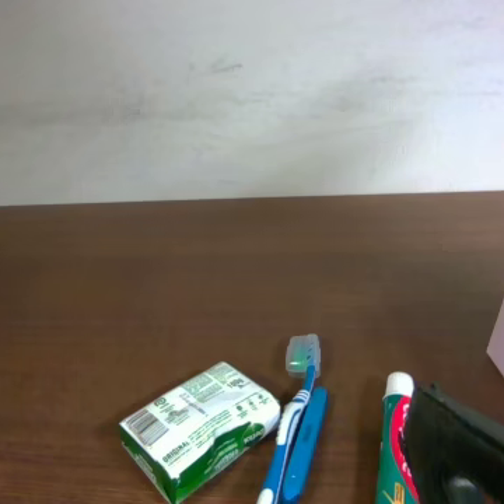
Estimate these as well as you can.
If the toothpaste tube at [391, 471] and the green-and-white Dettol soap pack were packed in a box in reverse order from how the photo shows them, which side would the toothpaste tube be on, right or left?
left
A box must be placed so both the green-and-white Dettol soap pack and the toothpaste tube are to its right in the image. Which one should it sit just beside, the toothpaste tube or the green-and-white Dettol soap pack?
the green-and-white Dettol soap pack
